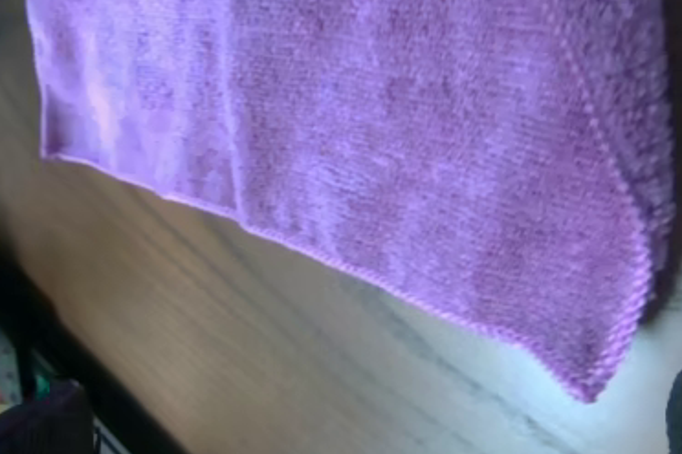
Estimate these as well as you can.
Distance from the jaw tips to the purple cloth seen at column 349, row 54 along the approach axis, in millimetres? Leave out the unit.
97
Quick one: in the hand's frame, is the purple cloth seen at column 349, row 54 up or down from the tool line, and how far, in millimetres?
40 up
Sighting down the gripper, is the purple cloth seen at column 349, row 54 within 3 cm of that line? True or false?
False.
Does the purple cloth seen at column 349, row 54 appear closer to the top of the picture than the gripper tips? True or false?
True.
